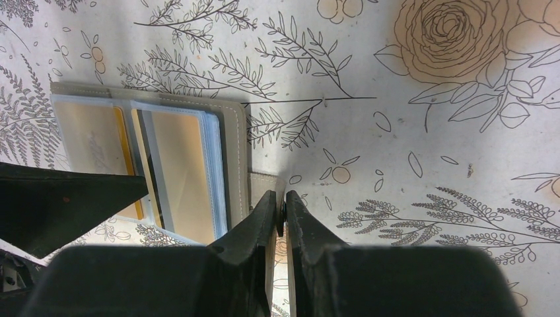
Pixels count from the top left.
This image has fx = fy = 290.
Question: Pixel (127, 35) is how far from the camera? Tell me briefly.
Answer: Seen from the camera, pixel (127, 35) lies at a depth of 0.166 meters.

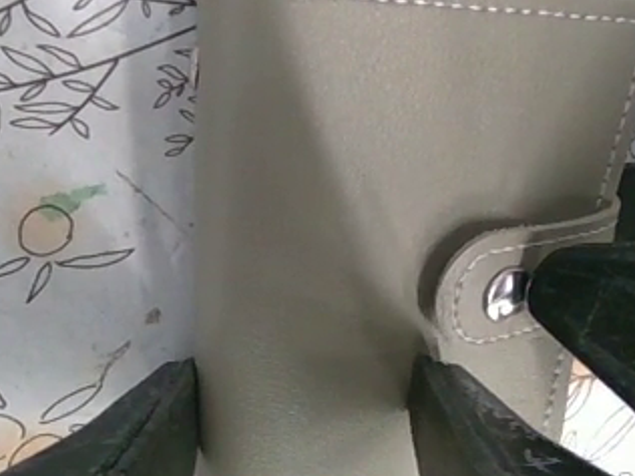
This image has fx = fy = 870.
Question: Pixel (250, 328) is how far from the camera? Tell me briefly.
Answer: Seen from the camera, pixel (250, 328) lies at a depth of 0.137 meters.

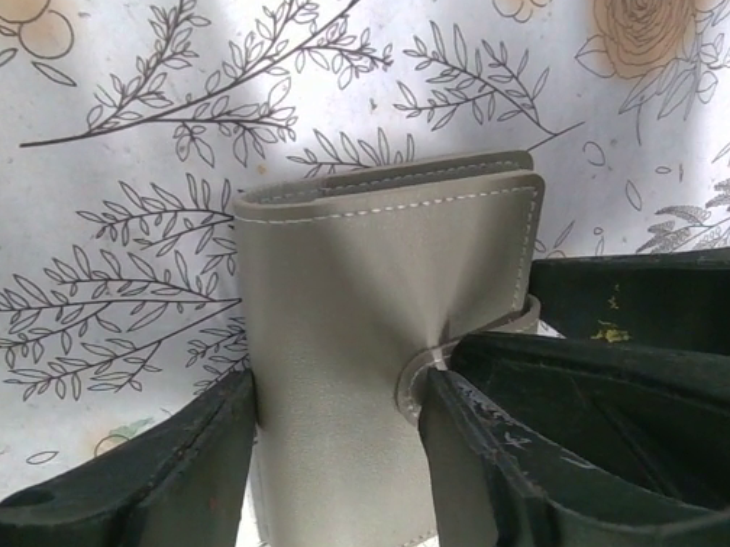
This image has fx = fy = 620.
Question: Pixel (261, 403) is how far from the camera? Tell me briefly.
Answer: Seen from the camera, pixel (261, 403) lies at a depth of 0.144 meters.

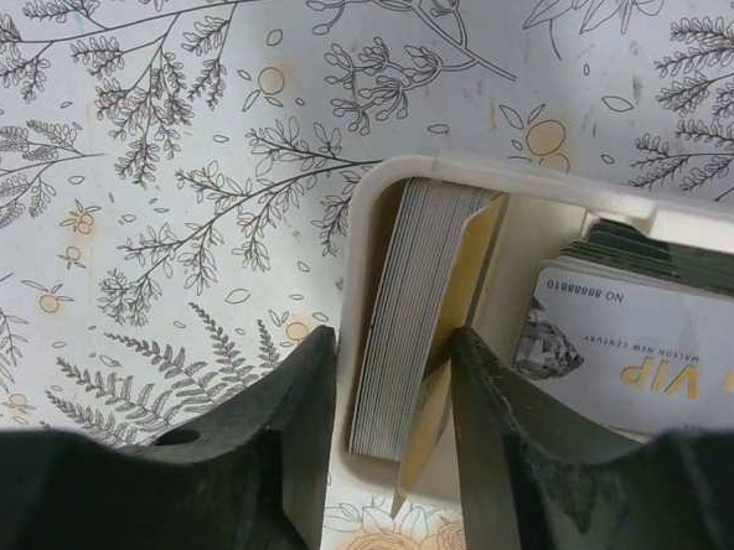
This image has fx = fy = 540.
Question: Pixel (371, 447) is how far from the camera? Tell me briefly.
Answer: Seen from the camera, pixel (371, 447) lies at a depth of 0.148 meters.

